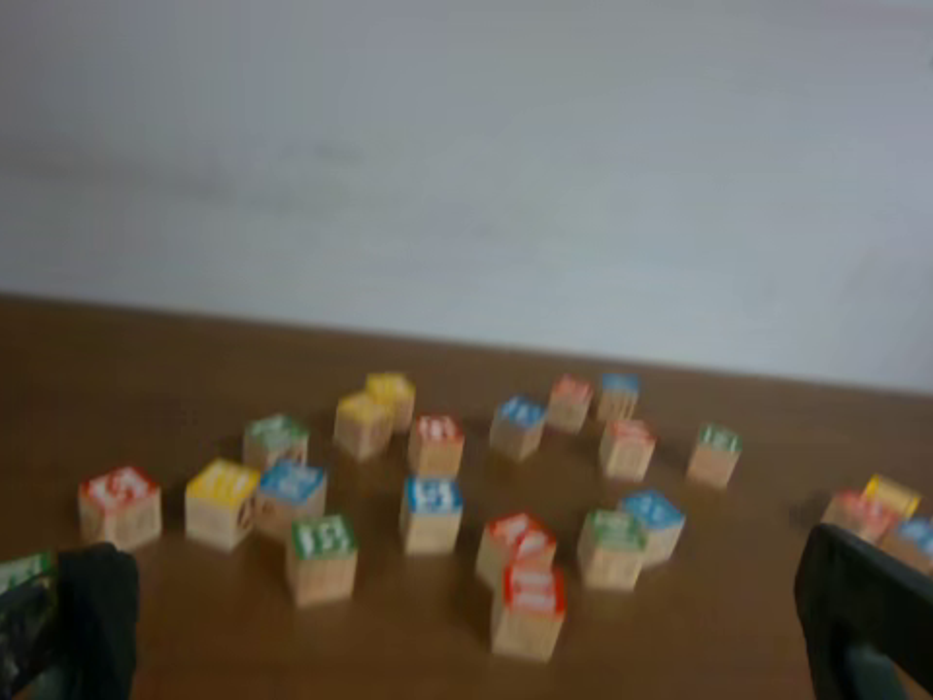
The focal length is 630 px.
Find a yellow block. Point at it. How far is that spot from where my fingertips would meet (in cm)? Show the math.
Where the fingertips would meet: at (442, 575), depth ≈ 9.5 cm
Yellow block: at (224, 485), depth ≈ 35.6 cm
Forward = object depth - fingertip depth = 35.6 - 9.5 = 26.1 cm
Right of the fingertips ≈ -12.6 cm
Down from the fingertips ≈ 4.2 cm
Total distance = √(forward² + right² + down²) = √(26.1² + (-12.6)² + 4.2²) = 29.3 cm
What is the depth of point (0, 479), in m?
0.374
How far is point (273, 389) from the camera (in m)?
0.518
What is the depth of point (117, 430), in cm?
43.5
